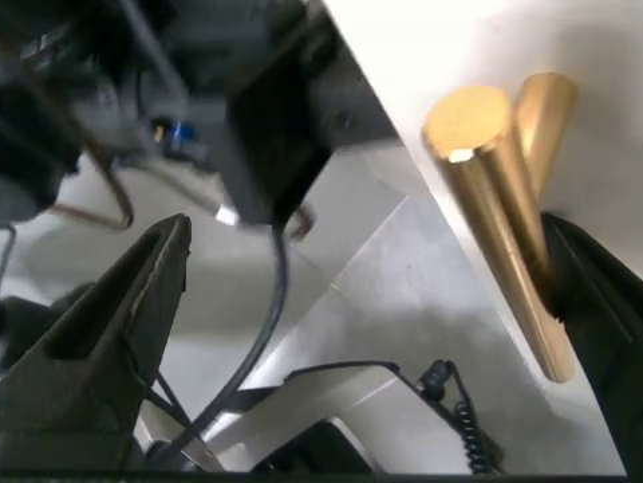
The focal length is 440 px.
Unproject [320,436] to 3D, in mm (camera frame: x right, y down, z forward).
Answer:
(0, 349, 789)

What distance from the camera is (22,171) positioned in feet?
0.71

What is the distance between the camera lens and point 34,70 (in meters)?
0.18

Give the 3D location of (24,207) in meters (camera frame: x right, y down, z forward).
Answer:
(-0.148, -0.017, 0.222)

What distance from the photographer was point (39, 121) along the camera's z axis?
214 millimetres

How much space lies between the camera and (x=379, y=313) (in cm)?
117.7

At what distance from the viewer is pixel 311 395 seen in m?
0.81

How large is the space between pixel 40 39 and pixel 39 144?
0.06 m

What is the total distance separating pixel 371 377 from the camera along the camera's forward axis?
31.03 inches

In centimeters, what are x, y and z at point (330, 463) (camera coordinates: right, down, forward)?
(1.5, 37.5, 74.4)

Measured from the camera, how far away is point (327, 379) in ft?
2.69

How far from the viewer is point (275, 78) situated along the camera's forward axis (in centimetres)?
15.1

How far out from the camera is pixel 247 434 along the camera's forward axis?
2.708ft
